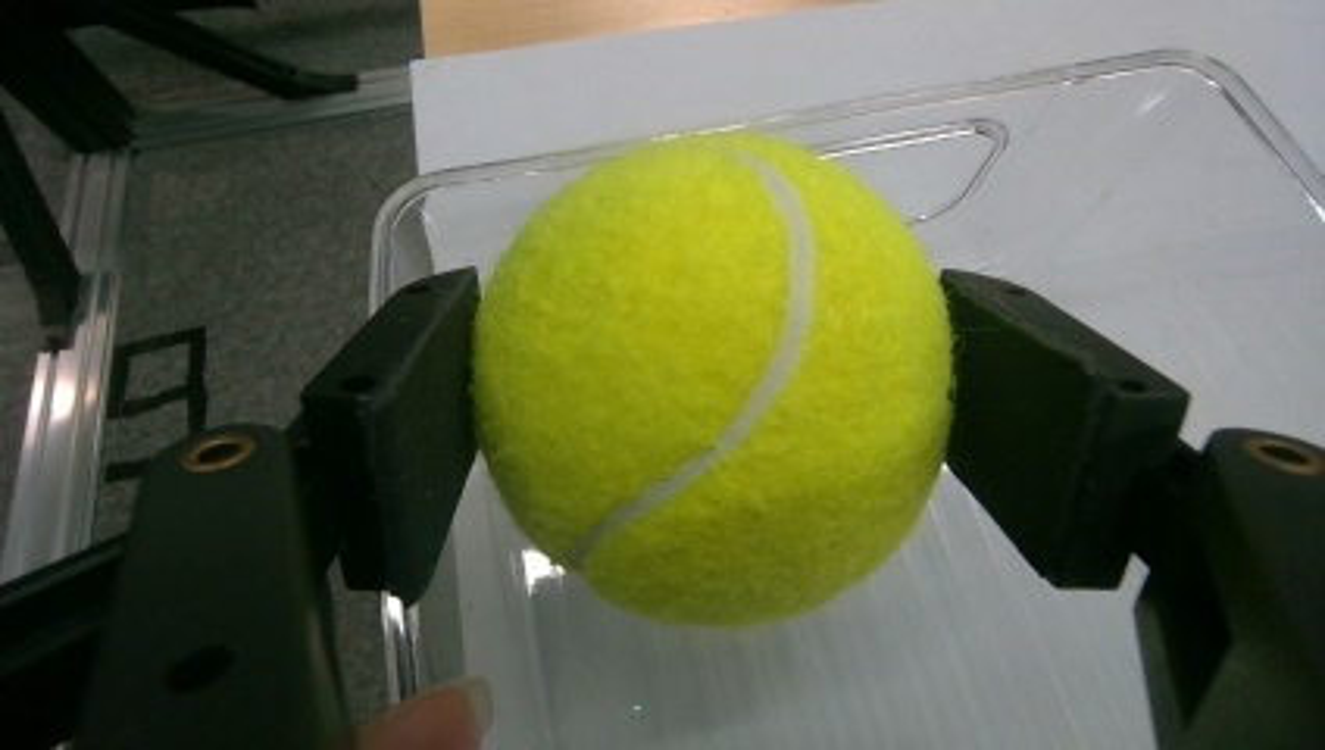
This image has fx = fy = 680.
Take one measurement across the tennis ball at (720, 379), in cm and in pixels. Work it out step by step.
Physical span ≈ 6.5 cm
Opposite edges: (476, 379), (948, 379)
Span in pixels = 948 - 476 = 472 px
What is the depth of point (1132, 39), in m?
0.239
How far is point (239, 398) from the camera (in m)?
0.916
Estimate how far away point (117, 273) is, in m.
0.982
